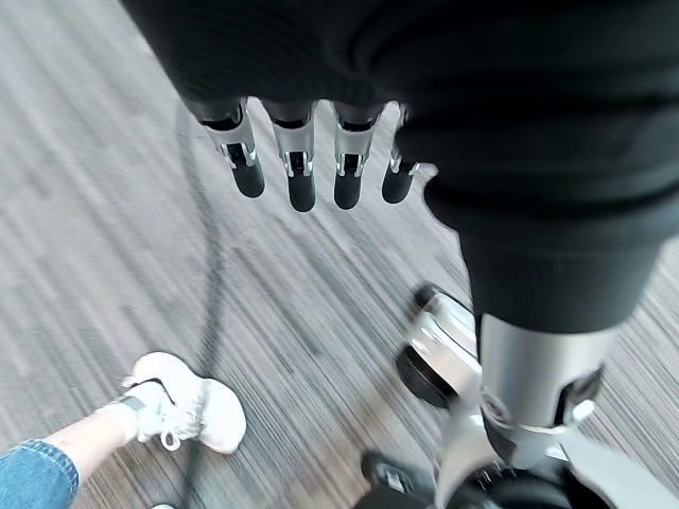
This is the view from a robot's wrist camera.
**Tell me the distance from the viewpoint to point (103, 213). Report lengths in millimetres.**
~723 mm.

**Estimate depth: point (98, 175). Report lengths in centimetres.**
~73.4 cm.

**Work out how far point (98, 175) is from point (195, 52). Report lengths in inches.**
~33.5 in.

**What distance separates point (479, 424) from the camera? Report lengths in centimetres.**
~26.2 cm.

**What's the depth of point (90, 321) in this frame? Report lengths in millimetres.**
~707 mm.

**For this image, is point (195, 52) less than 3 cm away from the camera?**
Nope.

